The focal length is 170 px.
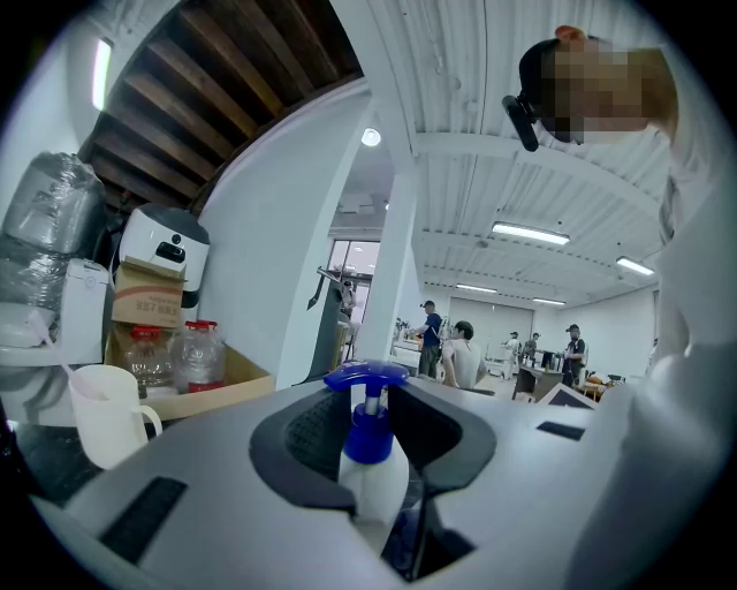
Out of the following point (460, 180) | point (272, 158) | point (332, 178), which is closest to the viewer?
point (332, 178)

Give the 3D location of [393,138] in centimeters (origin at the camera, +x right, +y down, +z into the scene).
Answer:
(21.8, -138.1, 124.0)

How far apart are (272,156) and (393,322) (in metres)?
1.650

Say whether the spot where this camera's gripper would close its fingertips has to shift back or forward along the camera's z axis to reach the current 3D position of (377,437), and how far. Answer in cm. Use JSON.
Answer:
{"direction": "back", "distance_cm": 2.0}

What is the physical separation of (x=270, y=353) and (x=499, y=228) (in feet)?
8.774

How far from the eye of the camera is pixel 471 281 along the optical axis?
12.567 feet

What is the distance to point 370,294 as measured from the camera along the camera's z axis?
4.815 ft

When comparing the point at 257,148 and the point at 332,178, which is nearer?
the point at 332,178

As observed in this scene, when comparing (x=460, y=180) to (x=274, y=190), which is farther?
(x=460, y=180)

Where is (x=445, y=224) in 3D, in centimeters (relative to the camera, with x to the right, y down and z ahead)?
(130.7, -119.6, 272.8)

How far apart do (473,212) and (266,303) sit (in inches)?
111.51

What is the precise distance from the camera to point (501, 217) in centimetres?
210.6

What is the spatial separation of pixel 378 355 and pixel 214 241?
153.6 cm

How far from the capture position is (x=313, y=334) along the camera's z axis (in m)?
1.157

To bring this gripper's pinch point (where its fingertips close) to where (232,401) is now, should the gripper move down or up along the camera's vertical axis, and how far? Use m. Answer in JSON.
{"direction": "down", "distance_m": 0.299}

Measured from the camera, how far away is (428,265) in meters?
4.100

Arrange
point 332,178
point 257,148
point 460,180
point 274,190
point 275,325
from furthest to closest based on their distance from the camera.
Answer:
1. point 460,180
2. point 257,148
3. point 274,190
4. point 332,178
5. point 275,325

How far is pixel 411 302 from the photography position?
13.943 ft

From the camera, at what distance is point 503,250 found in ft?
8.735

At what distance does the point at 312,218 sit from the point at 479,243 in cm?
259.6

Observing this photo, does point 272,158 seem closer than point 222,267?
No

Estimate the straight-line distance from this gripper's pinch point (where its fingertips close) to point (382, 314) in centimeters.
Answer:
129.9

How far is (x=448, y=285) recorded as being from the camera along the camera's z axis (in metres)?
4.001

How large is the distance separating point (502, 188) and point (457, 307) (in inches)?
115.13

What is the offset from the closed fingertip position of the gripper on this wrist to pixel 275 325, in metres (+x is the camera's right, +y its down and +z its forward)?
(-0.385, 0.076, 0.544)

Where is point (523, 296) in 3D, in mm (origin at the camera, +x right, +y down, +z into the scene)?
(3881, 72, 3531)

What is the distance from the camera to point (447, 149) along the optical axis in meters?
1.234
